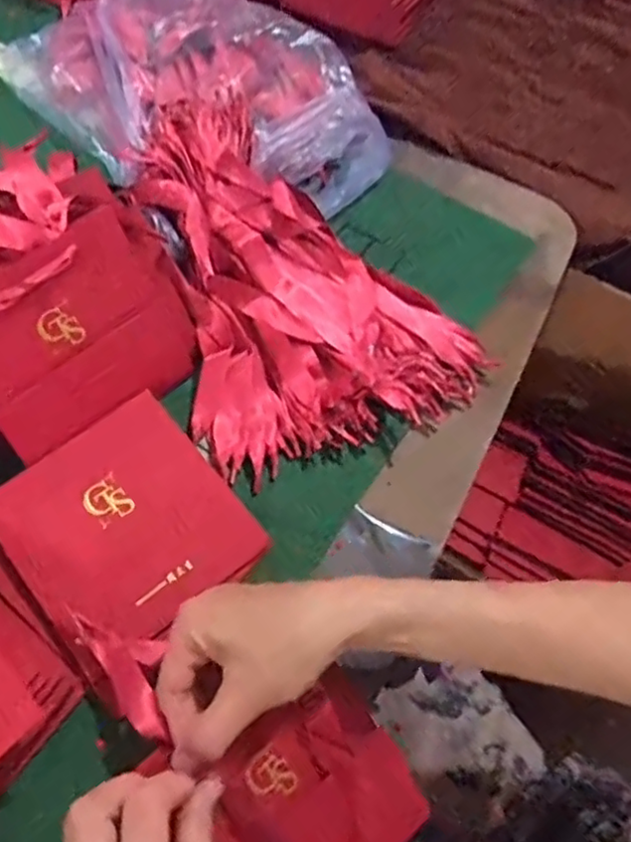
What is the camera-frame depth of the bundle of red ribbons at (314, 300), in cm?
51.2
